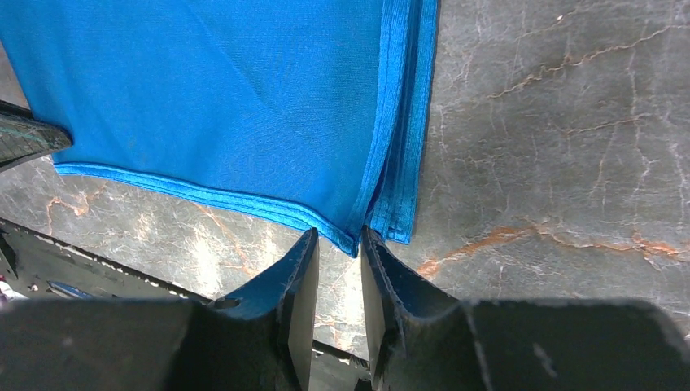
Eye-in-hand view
> How far away is the blue napkin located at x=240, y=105 from the hand's fingertips, in cm? Roughly is fine.
8 cm
